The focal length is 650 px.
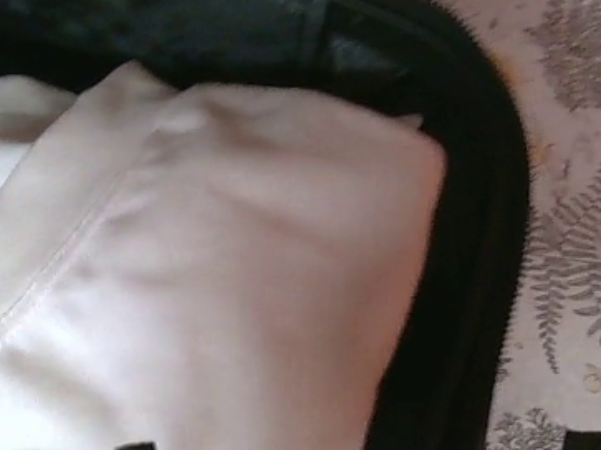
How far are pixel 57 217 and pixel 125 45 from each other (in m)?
0.08

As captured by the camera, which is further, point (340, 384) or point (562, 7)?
point (562, 7)

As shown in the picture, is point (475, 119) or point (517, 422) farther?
point (517, 422)

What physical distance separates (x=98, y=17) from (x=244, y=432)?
0.455 feet

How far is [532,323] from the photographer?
25.5 cm

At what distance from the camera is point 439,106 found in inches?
7.14

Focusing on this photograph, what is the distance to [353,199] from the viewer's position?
0.16m

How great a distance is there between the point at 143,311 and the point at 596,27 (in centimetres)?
25.7

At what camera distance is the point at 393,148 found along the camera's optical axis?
0.544 ft

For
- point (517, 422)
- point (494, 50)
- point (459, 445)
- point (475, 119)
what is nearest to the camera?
point (459, 445)

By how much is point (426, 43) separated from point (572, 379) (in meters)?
0.15

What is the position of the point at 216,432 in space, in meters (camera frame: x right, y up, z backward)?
(-0.019, -0.046, -0.143)

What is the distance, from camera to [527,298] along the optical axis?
0.26m

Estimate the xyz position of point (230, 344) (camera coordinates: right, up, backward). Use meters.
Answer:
(-0.016, -0.028, -0.148)

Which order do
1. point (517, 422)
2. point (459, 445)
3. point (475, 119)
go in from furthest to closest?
point (517, 422)
point (475, 119)
point (459, 445)

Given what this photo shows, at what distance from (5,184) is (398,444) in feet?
0.37

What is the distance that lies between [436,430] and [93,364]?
7.9 cm

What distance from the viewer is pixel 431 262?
0.540 ft

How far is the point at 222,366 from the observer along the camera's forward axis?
0.482 feet

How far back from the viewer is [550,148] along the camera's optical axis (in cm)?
28.0

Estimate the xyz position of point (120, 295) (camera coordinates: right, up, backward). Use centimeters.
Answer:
(-4.2, -1.6, -15.2)

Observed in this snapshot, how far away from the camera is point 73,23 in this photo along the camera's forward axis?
0.22m

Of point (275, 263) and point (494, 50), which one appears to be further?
point (494, 50)
